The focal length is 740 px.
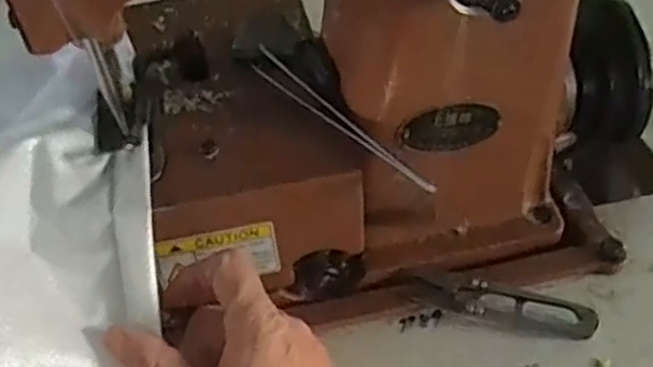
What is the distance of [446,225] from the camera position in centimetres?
42.7

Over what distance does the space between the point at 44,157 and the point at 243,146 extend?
0.096m

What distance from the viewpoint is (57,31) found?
30.7 cm

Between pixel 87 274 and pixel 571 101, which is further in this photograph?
pixel 571 101

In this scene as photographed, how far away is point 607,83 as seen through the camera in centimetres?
42.1

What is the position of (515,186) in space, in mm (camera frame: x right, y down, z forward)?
(108, 2, 424)

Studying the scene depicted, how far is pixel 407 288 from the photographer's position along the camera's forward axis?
1.357 feet

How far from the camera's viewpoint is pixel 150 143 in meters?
0.376

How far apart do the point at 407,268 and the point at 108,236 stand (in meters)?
0.166

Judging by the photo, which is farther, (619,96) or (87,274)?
(619,96)

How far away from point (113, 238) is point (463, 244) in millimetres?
194

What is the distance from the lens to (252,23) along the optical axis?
44.0 cm

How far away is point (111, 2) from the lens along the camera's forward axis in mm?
307

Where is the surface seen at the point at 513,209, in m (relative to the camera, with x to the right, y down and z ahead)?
(0.109, 0.015, 0.429)

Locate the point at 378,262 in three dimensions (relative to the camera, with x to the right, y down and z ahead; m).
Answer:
(0.029, 0.045, 0.419)

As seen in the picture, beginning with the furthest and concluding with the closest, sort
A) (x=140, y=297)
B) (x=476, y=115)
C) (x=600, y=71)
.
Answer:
(x=600, y=71)
(x=476, y=115)
(x=140, y=297)

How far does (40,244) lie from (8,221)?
18mm

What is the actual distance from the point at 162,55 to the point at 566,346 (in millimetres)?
277

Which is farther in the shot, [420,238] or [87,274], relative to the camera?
[420,238]

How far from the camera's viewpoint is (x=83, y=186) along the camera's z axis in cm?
35.4

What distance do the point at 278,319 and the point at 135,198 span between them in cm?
9.1

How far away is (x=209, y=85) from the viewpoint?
0.404 m

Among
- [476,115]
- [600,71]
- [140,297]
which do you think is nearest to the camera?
[140,297]
